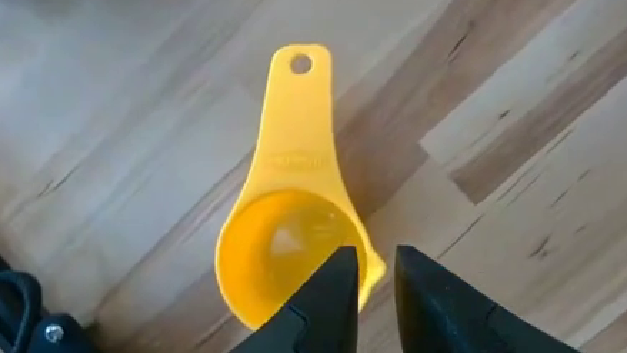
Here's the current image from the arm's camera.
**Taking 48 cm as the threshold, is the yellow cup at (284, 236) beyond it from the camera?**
No

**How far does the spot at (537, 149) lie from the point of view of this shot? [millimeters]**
227 mm

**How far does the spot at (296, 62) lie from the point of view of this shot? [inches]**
8.7 in

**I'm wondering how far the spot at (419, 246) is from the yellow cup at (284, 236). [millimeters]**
70 mm

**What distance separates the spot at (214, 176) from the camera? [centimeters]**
25.7 cm

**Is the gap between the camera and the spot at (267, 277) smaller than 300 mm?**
Yes

